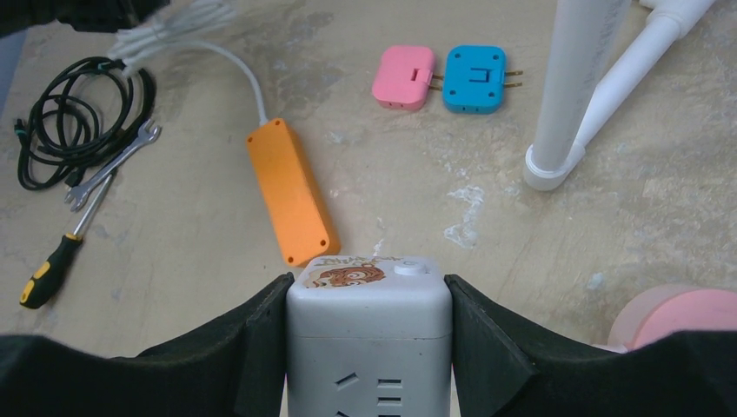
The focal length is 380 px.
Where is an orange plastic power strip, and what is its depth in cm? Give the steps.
Position in the image: (305, 232)
Endpoints: (265, 202), (315, 182)
Span in pixels = sqrt((315 - 265)**2 + (202 - 182)**2) = 54 px
Actual span ~ 5.5 cm
Distance from the camera = focal length * actual span / span in pixels = 380 * 5.5 / 54 = 38.7 cm
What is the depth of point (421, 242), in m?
0.354
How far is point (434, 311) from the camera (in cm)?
12.1
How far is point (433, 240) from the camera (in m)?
0.351
